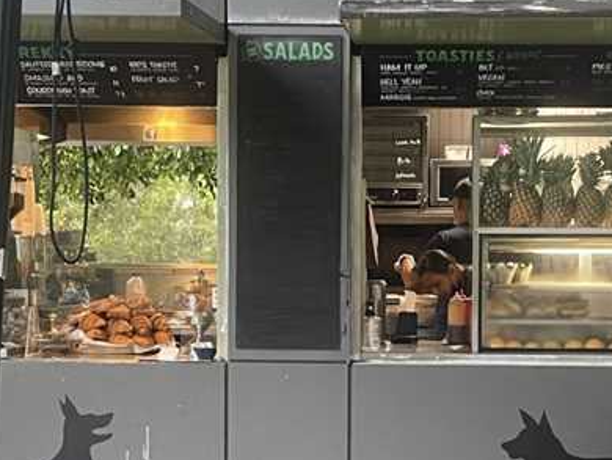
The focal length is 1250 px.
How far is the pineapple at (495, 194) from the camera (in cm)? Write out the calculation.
Opposite edges: (500, 156), (493, 227)
Real size ≈ 38.2 cm
Apparent size = sqrt((500 - 493)^2 + (227 - 156)^2) = 71 px
Distance = focal length * real size / apparent size = 1250 * 38.2 / 71 = 672.5 cm
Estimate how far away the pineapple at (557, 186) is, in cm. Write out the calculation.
Opposite edges: (558, 155), (557, 227)
Real size ≈ 38.6 cm
Apparent size = sqrt((558 - 557)^2 + (227 - 155)^2) = 72 px
Distance = focal length * real size / apparent size = 1250 * 38.6 / 72 = 670.1 cm
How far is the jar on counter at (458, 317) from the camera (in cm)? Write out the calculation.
Opposite edges: (460, 293), (458, 346)
Real size ≈ 28.9 cm
Apparent size = sqrt((460 - 458)^2 + (346 - 293)^2) = 53 px
Distance = focal length * real size / apparent size = 1250 * 28.9 / 53 = 681.6 cm
